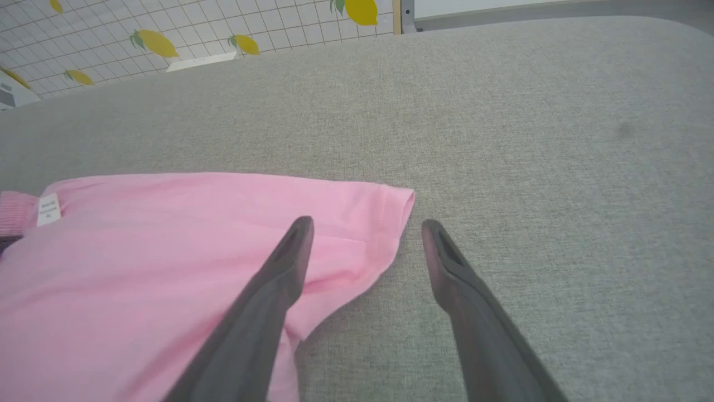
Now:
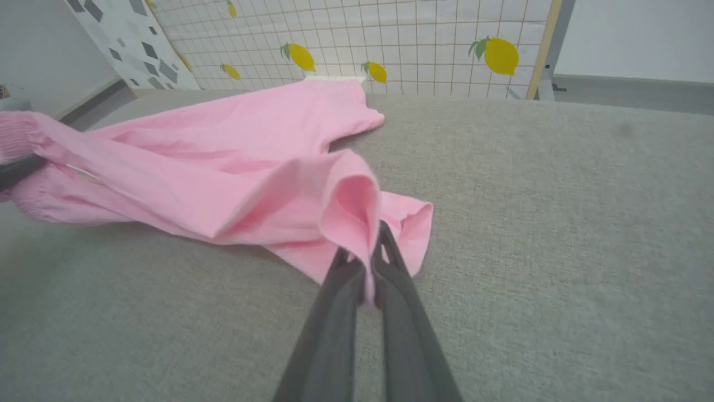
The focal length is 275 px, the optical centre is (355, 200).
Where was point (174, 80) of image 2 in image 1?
[11, 104]
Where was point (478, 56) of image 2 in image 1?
[340, 10]
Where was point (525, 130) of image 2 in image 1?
[358, 63]
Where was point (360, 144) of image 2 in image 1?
[212, 109]
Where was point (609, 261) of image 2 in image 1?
[423, 148]
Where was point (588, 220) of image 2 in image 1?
[406, 122]
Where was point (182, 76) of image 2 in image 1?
[20, 96]
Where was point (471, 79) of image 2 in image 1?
[339, 35]
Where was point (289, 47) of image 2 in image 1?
[139, 35]
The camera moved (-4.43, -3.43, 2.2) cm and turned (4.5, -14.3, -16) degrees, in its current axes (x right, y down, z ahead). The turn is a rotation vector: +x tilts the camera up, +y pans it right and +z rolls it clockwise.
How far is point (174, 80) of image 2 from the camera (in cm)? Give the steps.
In image 1: (11, 104)
Lens distortion: too large to triangulate
Estimated depth ~ 110.8 cm
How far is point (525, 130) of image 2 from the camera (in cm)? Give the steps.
In image 1: (358, 63)
Lens distortion: small
With the camera's turn undone = (358, 63) rotated by (-4.5, 14.3, 16) degrees = (462, 98)
Disparity in x = 462 - 525 = -63 px
Pixels from centre = 462 - 355 = 107 px
Depth = (focal length * move right - pixels from centre * move ahead) / disparity = (275 * (-4.43) - 107 * 2.2) / (-63) = (-1218.25 - 235.4) / (-63) = -1453.65 / (-63) = 23.1 cm
